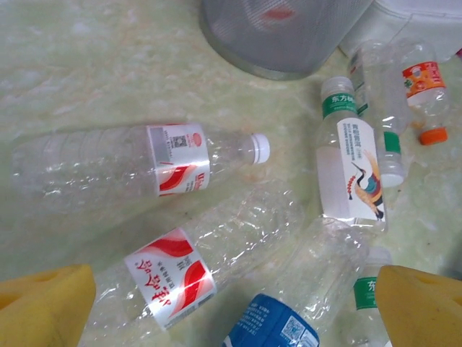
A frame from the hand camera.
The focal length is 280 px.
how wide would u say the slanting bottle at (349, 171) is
6.2 cm
